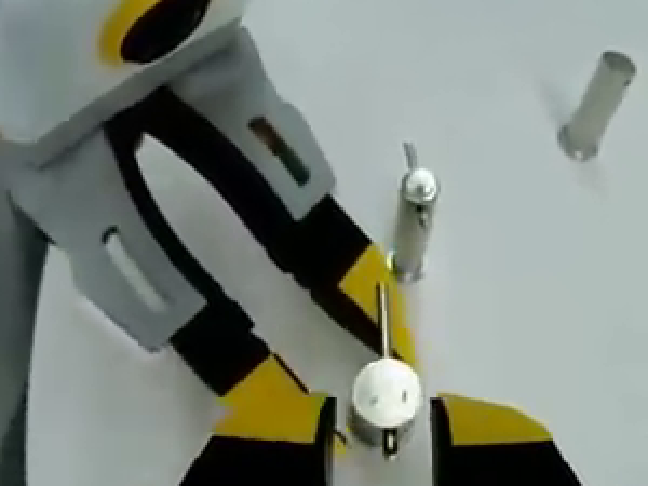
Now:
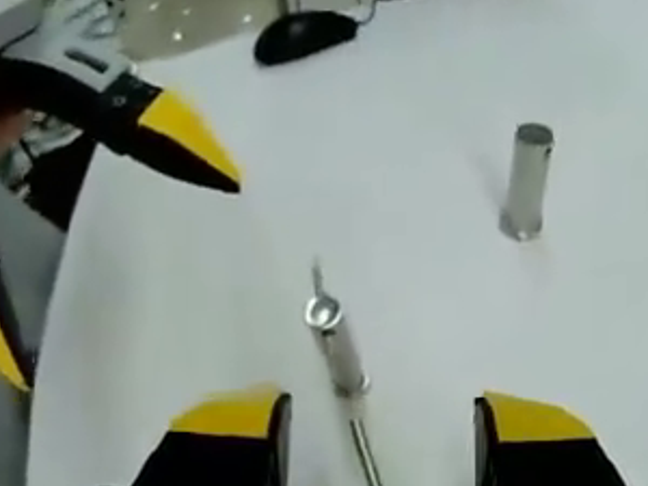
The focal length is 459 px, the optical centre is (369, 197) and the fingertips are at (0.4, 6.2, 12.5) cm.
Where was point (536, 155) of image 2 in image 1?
[615, 83]
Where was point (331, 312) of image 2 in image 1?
[428, 189]
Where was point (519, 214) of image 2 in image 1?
[579, 135]
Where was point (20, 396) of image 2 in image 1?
[33, 244]
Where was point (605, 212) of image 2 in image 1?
out of view
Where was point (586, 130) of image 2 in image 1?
out of view
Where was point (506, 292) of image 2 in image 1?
[557, 205]
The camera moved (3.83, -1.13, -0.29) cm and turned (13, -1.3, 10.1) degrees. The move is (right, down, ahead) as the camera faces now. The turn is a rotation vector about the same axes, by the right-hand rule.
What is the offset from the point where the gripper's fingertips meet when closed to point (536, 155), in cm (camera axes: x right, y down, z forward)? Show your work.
Same point in image 1: (615, 83)
Lens distortion: too large to triangulate
Depth by eye ~ 20.9 cm
Right of the camera ~ 8.0 cm
Down from the camera ~ -2.0 cm
From the fingertips = (right, down, depth) - fingertips = (8.0, -2.0, 20.9) - (0.4, 6.2, 12.5) = (7.6, -8.2, 8.4) cm
Between the fingers? no
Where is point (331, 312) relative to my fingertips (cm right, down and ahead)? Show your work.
Same point in image 1: (428, 189)
Lens distortion: small
Corrected for the turn = (428, 189) rotated by (-13, 1.3, -10.1) degrees = (447, 283)
Disparity in x = 447 - 331 = 116 px
Pixels from centre = 447 - 369 = 78 px
Depth = (focal length * move right - pixels from centre * move ahead) / disparity = (459 * 3.83 - 78 * (-0.29)) / 116 = (1757.97 - (-22.62)) / 116 = 1780.59 / 116 = 15.3 cm
Right of the camera = (x - centre x) * depth / focal length = (331 - 369) * 15.3 / 459 = -1.3 cm
Down from the camera = (y - centre y) * depth / focal length = (312 - 197) * 15.3 / 459 = 3.8 cm
From the fingertips = (right, down, depth) - fingertips = (-1.3, 3.8, 15.3) - (0.4, 6.2, 12.5) = (-1.7, -2.4, 2.8) cm
Between the fingers? no
